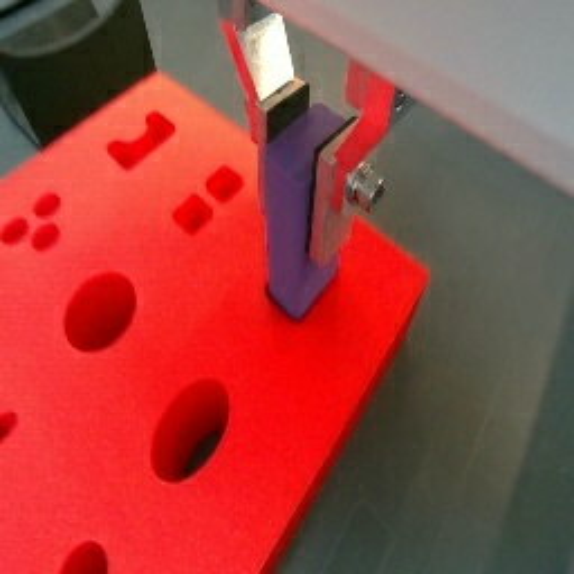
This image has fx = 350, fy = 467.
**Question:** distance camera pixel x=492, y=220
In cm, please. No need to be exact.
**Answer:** 26

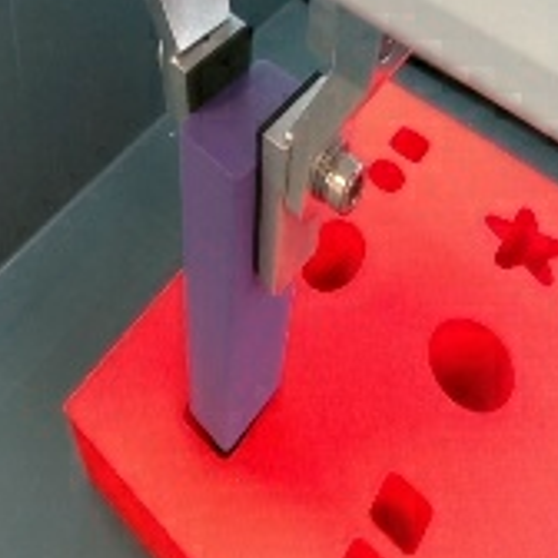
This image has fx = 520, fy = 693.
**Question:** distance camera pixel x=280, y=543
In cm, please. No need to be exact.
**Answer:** 18

